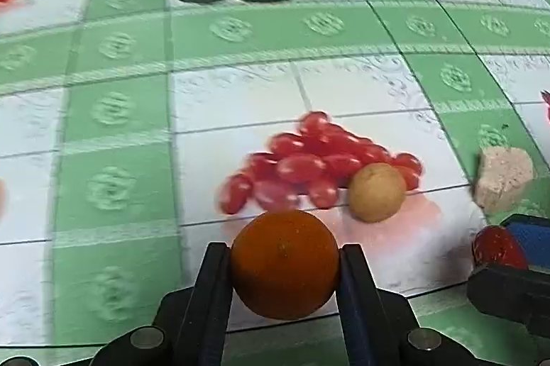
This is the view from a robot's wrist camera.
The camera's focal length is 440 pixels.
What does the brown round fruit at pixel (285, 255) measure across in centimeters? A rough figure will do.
3
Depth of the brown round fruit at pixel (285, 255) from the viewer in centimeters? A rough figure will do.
11
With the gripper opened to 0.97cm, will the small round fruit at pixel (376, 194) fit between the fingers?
nope
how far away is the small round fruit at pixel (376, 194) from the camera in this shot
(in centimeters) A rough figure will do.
17
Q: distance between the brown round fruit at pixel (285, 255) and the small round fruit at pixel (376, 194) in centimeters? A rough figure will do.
7
